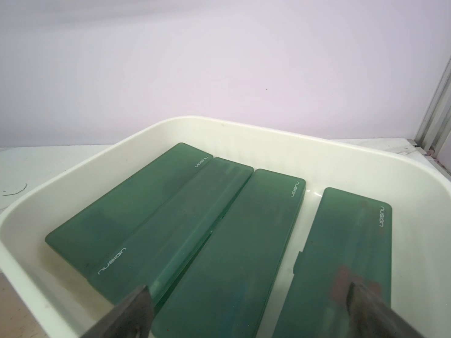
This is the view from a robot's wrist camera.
tool tip to the white storage box @ (432,196) along axis (cm) = 9.4
sideways offset of the white storage box @ (432,196) from fingertips (cm; use signs: + is right) = 16.3
